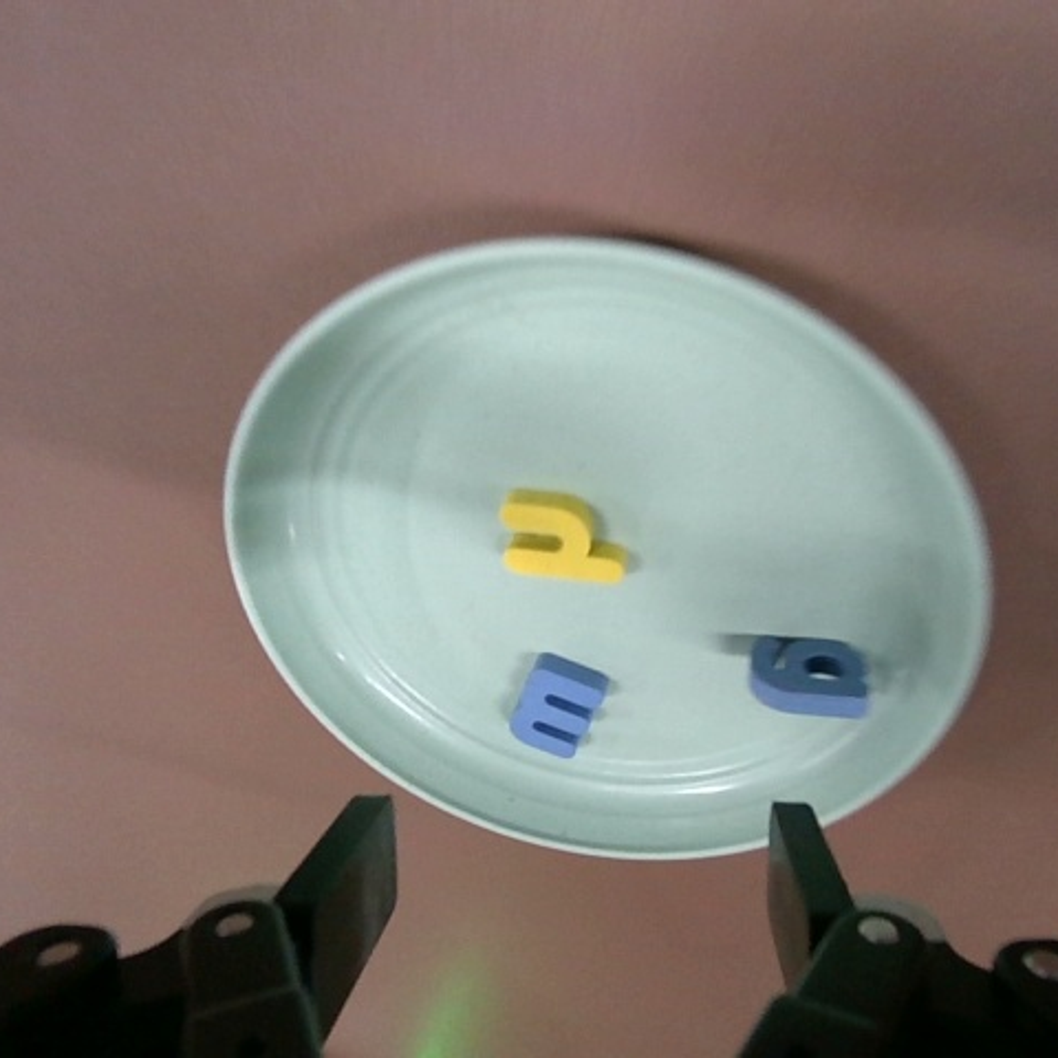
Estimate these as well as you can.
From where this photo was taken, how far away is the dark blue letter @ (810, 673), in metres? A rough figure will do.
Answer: 0.25 metres
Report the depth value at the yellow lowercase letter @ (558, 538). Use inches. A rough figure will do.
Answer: 9 inches
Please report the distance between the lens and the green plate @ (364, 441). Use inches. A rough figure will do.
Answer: 9 inches
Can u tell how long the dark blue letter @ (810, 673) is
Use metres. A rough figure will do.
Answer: 0.03 metres
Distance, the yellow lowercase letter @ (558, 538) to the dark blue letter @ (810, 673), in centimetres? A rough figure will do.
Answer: 8 centimetres
